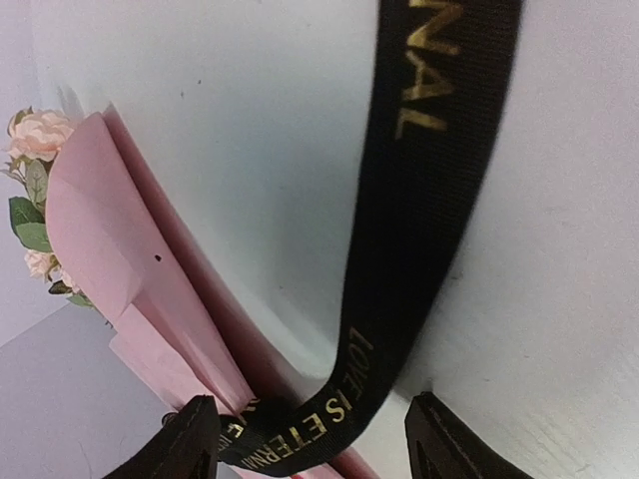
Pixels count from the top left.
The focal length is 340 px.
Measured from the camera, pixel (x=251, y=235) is 115 mm away.
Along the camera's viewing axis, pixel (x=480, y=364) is 74 mm out.
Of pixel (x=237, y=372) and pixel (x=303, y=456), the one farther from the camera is pixel (x=237, y=372).
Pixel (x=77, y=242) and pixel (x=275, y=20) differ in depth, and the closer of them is pixel (x=275, y=20).
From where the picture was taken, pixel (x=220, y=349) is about 142 mm away.
